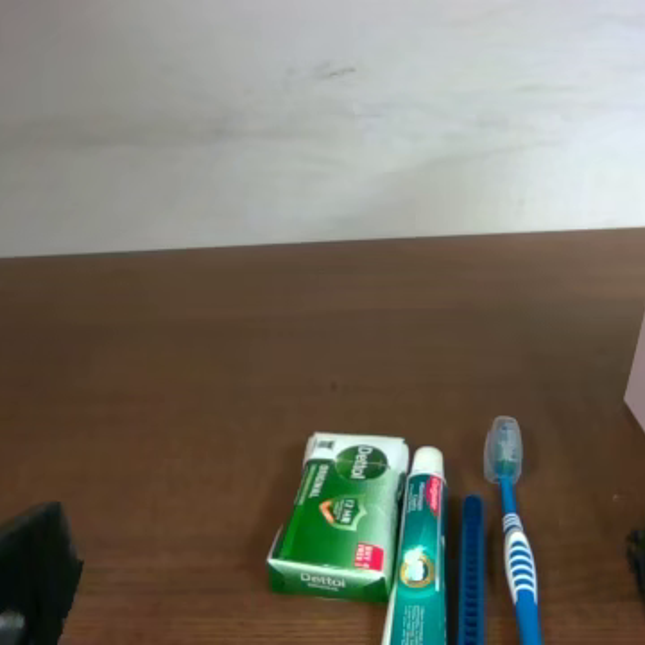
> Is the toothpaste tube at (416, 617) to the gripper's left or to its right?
I'd say right.
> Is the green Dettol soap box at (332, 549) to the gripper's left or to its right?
I'd say left.
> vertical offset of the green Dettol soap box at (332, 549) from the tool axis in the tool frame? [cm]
You'd move 13.6 cm down.
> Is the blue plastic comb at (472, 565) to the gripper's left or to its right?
I'd say right.
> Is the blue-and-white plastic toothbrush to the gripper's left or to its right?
I'd say right.
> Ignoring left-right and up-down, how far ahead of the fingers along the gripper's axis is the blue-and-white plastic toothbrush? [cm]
19.3 cm or so.
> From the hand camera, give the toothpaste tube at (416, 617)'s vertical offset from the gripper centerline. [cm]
Go 14.9 cm down.
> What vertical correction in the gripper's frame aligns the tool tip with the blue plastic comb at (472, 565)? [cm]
You'd move 15.1 cm down.
